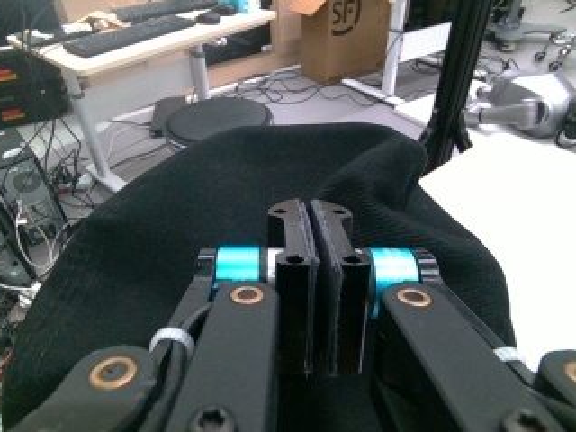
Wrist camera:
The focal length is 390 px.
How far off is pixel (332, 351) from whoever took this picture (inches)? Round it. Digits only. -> 3
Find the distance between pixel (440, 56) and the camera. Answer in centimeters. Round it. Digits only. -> 273
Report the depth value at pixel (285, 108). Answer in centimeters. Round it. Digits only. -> 227
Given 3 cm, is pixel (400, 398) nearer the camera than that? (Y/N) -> N
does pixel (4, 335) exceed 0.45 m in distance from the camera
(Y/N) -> Y
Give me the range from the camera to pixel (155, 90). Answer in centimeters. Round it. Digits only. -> 173
